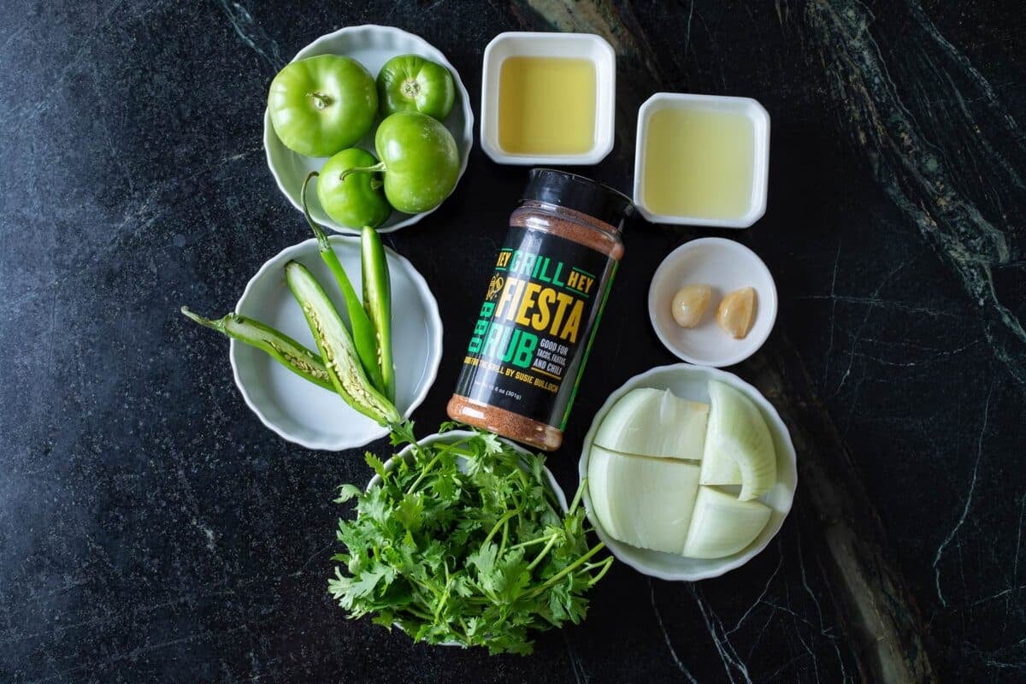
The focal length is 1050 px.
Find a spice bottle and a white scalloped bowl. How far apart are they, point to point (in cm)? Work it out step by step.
Spice bottle: pixel (540, 309), depth ≈ 58.0 cm
White scalloped bowl: pixel (773, 498), depth ≈ 61.4 cm
Difference in the image plane ≈ 17.5 cm
Depth difference = 61.4 − 58.0 = 3.4 cm
Straight-line distance = √(difference in the image plane² + depth difference²) = √(17.5² + 3.4²) = 17.8 cm
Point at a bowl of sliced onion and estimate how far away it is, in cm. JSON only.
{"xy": [687, 472], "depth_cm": 59.6}
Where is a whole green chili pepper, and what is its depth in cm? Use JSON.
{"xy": [350, 298], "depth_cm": 61.0}
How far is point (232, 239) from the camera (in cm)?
64.4
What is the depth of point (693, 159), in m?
0.62
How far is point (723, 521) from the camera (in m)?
0.59
